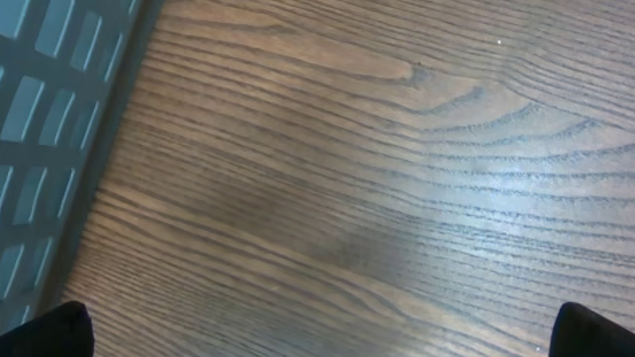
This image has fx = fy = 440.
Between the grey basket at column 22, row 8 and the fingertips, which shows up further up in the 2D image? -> the grey basket at column 22, row 8
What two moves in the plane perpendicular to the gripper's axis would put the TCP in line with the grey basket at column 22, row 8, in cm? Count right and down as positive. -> -10.2, -5.7
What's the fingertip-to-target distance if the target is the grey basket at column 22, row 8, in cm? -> 14.8
